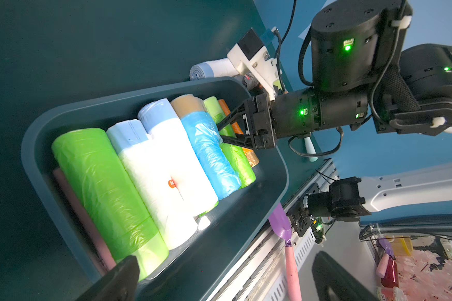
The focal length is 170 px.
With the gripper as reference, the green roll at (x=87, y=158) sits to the left.
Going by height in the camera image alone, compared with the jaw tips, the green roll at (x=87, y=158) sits higher.
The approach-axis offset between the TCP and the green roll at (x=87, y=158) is 8cm.
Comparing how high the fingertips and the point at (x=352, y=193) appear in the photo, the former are lower.
